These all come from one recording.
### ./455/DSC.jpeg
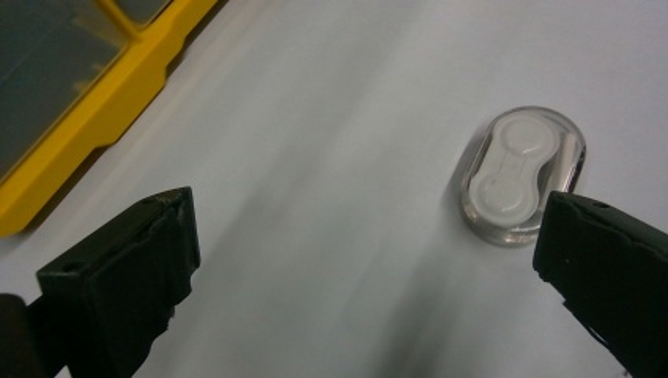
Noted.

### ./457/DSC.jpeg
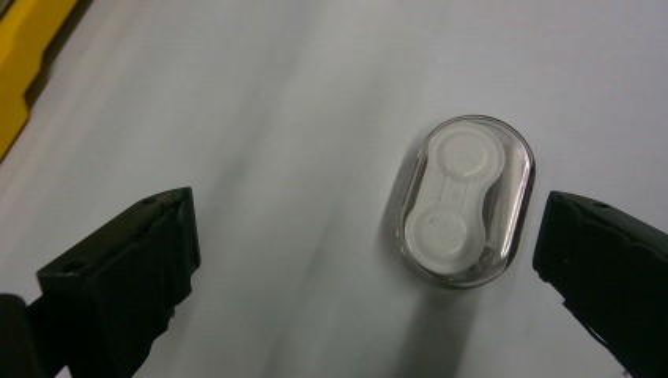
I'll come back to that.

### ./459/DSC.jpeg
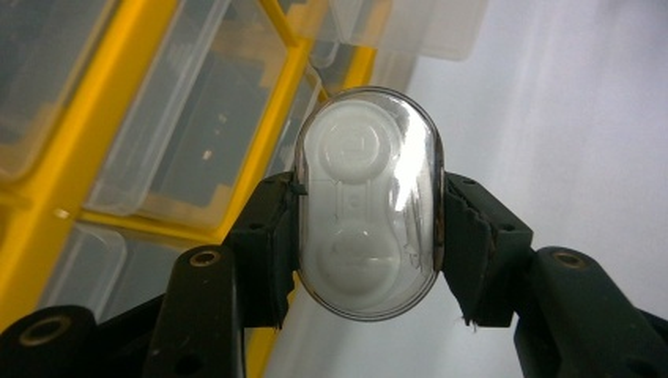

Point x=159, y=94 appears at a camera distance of 11.7 cm.
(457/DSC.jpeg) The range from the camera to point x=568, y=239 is 8.0 cm.
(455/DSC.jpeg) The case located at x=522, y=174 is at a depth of 14.5 cm.
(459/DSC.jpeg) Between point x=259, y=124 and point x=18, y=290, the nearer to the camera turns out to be point x=18, y=290.
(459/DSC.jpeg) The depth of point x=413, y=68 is 31.2 cm.
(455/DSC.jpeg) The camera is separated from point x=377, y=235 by 16.3 cm.
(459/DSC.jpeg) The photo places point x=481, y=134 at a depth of 28.3 cm.
